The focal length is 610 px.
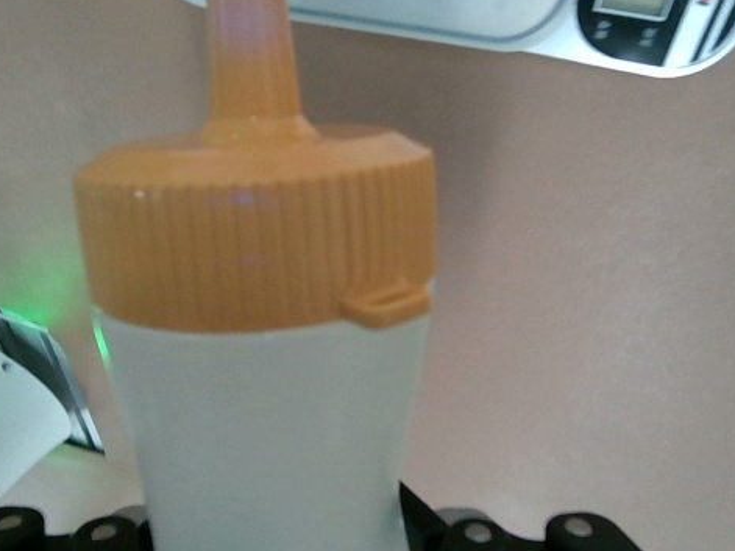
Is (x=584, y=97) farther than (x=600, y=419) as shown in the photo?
No

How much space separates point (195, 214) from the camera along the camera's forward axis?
0.08m

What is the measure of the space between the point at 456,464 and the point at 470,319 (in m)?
0.14

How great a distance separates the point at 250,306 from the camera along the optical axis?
0.08m

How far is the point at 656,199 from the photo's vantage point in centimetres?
25.2

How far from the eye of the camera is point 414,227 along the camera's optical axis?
0.28m

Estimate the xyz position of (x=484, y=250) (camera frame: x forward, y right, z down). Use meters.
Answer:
(0.297, 0.057, -0.012)

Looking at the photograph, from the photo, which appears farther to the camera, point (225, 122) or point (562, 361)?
point (562, 361)

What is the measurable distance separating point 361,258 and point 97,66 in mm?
261

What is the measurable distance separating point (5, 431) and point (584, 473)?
454 millimetres

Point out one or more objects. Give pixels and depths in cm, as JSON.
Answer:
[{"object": "sauce bottle", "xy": [262, 395], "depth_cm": 8.9}]

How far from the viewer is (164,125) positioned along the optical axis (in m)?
0.31

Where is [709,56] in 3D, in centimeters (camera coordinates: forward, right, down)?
(19.3, 11.0, -7.1)

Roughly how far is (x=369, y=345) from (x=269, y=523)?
3.2 cm

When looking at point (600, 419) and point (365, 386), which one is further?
point (600, 419)

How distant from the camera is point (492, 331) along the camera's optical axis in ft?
1.09

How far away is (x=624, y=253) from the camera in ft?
0.90

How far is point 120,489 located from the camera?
0.66m
